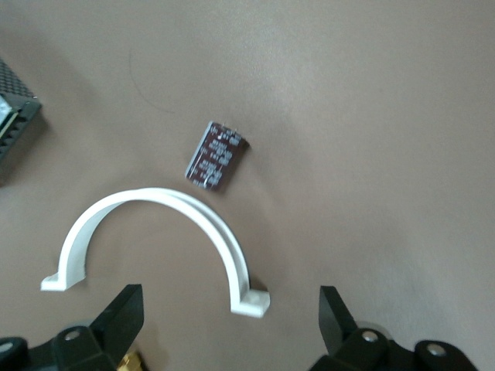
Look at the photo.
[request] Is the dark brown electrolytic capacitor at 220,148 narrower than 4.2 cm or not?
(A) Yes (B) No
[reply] (A)
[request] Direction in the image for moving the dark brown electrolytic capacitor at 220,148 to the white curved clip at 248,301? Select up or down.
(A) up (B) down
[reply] (B)
